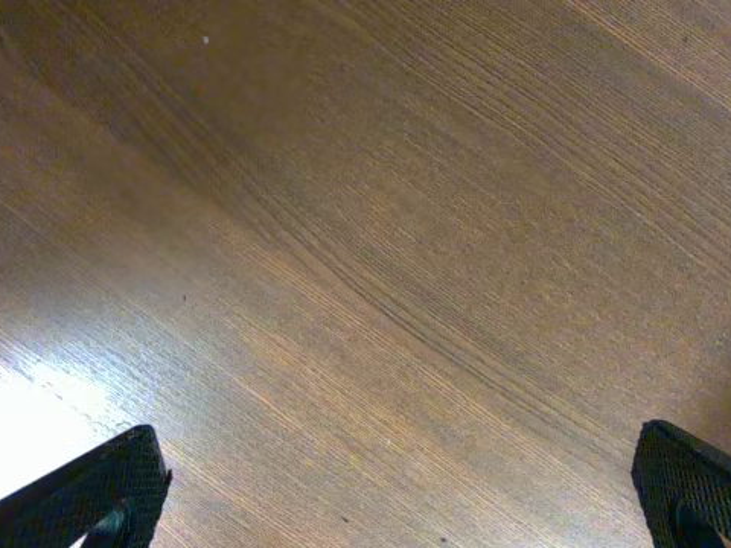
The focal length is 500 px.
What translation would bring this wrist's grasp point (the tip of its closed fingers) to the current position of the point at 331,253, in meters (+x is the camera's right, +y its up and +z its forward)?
(-0.032, 0.050, 0.285)

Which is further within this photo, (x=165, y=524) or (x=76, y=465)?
(x=165, y=524)

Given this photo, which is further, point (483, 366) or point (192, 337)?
point (192, 337)

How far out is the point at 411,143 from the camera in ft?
1.225

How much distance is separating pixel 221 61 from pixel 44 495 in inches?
15.30

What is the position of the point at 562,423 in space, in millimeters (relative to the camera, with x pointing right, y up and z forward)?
(145, -110, 351)

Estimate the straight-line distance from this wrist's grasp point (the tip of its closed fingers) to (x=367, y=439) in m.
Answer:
0.291

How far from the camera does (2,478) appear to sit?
0.414 m

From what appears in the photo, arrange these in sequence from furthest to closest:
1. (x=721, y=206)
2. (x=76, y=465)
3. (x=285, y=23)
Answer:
1. (x=285, y=23)
2. (x=721, y=206)
3. (x=76, y=465)

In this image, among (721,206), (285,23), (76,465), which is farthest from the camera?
(285,23)

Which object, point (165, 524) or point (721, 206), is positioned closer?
point (721, 206)

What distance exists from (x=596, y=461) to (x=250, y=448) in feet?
0.848

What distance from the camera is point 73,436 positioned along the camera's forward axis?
0.406 metres

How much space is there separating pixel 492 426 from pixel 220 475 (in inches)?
8.32

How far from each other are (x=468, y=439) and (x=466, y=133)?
229mm

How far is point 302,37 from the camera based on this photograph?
0.389 m

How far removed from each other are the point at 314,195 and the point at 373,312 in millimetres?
100

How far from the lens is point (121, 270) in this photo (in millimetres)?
404

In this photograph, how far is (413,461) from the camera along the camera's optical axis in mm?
366

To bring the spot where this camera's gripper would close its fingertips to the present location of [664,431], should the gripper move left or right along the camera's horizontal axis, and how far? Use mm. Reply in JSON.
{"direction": "right", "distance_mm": 46}

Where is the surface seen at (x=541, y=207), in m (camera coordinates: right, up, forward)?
(0.131, 0.049, 0.358)

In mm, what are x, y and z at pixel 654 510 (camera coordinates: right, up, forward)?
(53, -43, 85)

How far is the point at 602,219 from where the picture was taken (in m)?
0.351

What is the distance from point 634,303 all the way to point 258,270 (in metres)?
0.282

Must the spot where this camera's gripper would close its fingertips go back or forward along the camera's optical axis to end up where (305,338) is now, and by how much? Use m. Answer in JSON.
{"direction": "forward", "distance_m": 0.286}

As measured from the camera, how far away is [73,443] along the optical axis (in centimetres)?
40.6

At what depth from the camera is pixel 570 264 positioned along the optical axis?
0.353m
